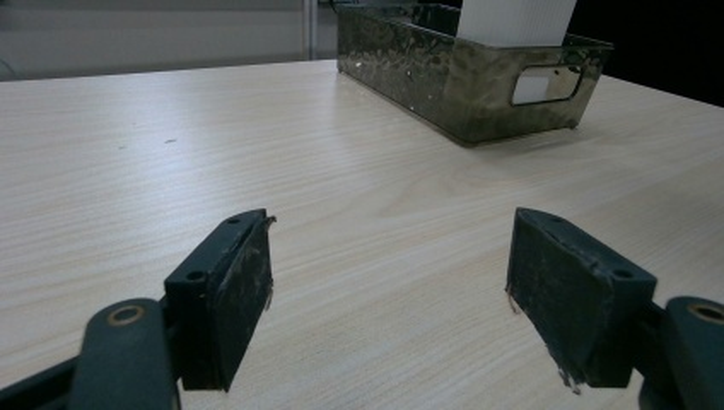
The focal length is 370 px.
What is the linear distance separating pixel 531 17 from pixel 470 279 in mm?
232

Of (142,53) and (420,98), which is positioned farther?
(142,53)

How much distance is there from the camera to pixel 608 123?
16.34 inches

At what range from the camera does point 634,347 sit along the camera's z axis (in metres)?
0.069

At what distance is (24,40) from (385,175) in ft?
4.543

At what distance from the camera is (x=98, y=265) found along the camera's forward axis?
0.179m

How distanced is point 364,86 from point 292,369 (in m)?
0.379

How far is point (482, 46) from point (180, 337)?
0.953ft

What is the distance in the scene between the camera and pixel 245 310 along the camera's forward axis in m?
0.081

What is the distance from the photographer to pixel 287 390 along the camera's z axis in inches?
5.35

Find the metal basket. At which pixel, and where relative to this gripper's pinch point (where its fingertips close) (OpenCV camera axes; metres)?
(427, 72), offset (0.051, -0.131, 0.231)

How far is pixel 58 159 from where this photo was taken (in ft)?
0.845

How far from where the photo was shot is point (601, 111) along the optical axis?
0.448m

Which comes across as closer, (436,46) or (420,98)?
(436,46)

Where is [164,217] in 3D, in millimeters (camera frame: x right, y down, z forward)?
(-114, 7, 214)

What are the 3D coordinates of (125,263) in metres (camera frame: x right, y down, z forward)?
(-0.116, 0.029, 0.181)

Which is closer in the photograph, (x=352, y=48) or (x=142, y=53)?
(x=352, y=48)

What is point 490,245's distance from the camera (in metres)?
0.217
